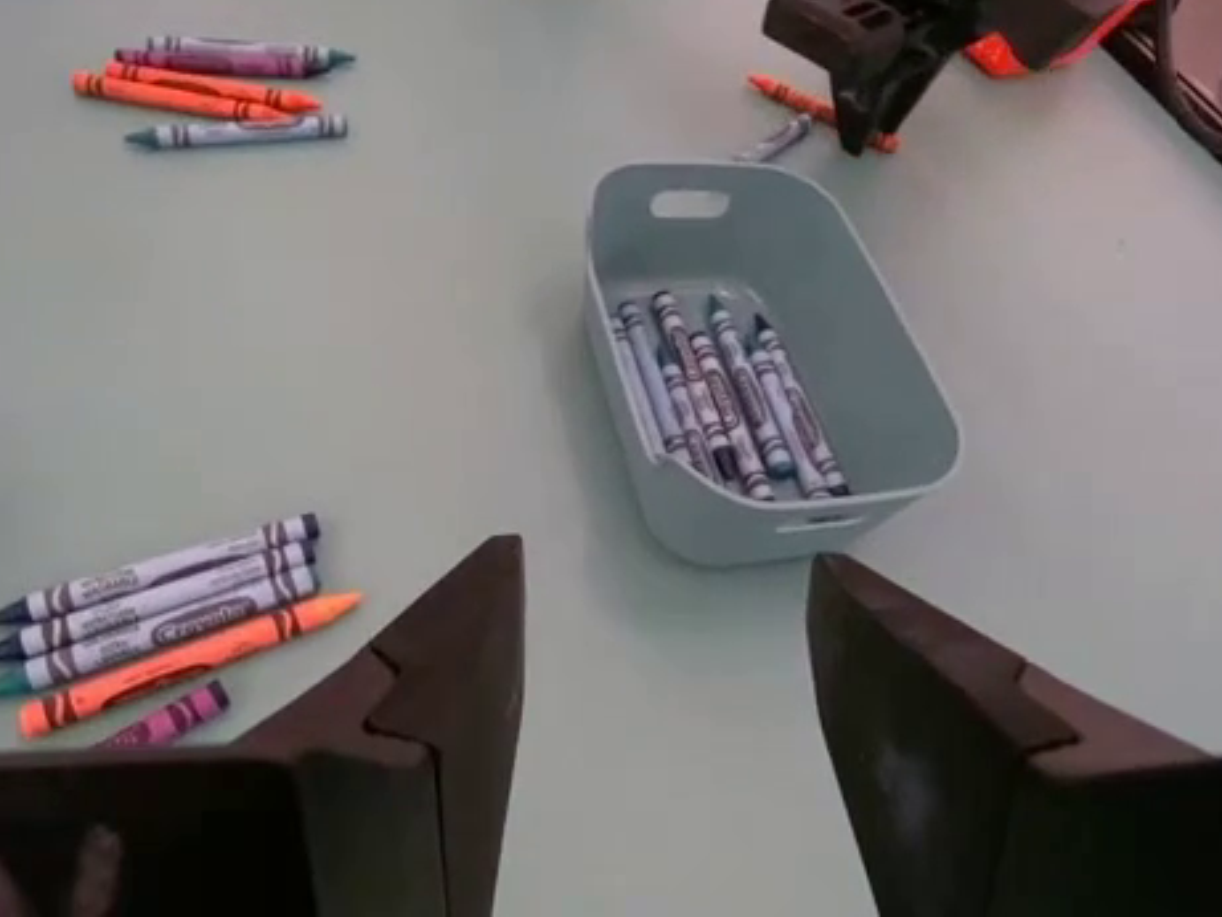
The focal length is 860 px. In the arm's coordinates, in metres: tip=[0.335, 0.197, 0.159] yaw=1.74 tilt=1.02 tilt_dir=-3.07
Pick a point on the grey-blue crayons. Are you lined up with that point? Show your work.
Grey-blue crayons: at (717, 396)
Going straight down, the gripper lands at: (544, 858)
Error right in the image ≈ 0.058 m
Error up in the image ≈ 0.166 m
Image right, in the arm's axes = (cos(yaw), sin(yaw)) = (cos(1.74), sin(1.74)) = (-0.168, 0.986)
Image up, in the arm's axes = (-sin(yaw), cos(yaw)) = (-0.986, -0.168)
Move = error right · image right + error up · image up = 0.058 · (-0.168, 0.986) + 0.166 · (-0.986, -0.168) = (-0.173, 0.029) m
New position = tip + move = (0.335, 0.197) + (-0.173, 0.029) = (0.162, 0.226) m
Distance to move = √((-0.173)² + 0.029²) = 0.175 m
Lined up (within 0.02 m)? 0.175 ≥ 0.02, so no
